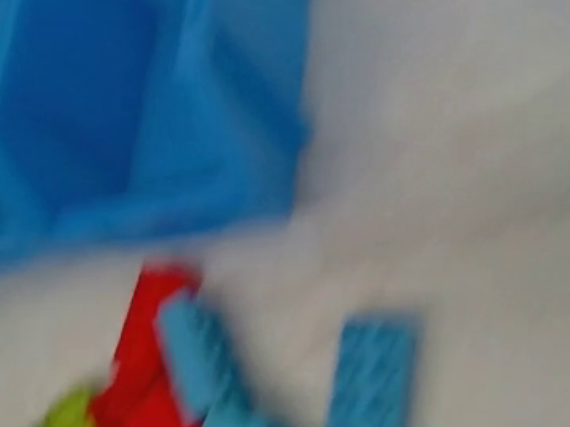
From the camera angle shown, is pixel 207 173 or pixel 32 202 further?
pixel 207 173

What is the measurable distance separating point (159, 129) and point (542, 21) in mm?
236

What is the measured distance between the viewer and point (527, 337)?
0.261 m

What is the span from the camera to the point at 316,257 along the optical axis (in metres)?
0.326

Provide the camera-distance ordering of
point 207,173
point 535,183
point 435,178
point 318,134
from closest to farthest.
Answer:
point 535,183 < point 435,178 < point 318,134 < point 207,173

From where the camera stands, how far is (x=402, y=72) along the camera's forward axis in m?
0.350

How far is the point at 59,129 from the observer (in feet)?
1.219

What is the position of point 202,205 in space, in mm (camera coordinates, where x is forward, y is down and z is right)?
(307, -4, -41)

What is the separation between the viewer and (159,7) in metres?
0.474

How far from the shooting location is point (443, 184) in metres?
0.309

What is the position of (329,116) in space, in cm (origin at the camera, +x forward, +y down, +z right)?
(36.1, -5.4, 2.5)

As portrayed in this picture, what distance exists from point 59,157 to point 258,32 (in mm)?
139

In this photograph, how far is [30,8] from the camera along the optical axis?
368 millimetres

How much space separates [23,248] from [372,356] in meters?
0.233

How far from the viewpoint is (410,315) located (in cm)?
28.9

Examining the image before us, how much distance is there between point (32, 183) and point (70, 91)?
0.233 ft

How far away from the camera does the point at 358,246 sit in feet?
1.041

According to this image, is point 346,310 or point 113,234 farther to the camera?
point 113,234

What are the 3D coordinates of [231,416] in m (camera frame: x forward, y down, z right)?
(0.276, 0.092, -0.024)

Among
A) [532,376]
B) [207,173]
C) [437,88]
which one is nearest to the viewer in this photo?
[532,376]

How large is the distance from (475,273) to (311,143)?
4.83 inches

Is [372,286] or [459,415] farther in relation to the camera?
[372,286]

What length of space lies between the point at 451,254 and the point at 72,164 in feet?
0.747
